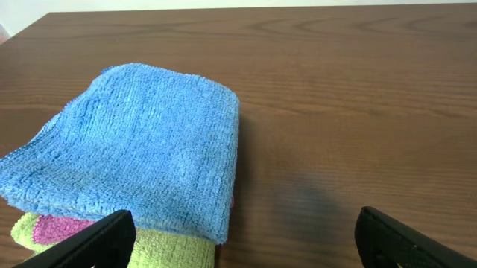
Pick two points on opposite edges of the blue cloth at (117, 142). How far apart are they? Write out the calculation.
Actual size ≈ 13.4 cm
Endpoints: (40, 130), (234, 162)
Size in the image = sqrt((234 - 40)^2 + (162 - 130)^2) = 197 px
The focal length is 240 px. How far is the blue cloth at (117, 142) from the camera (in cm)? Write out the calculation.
Depth = focal length * actual size / size in the image = 240 * 13.4 / 197 = 16.3 cm
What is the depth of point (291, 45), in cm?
42.5
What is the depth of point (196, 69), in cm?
39.1
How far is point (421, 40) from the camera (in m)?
0.41
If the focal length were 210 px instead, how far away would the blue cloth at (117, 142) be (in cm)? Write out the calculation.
Depth = focal length * actual size / size in the image = 210 * 13.4 / 197 = 14.3 cm
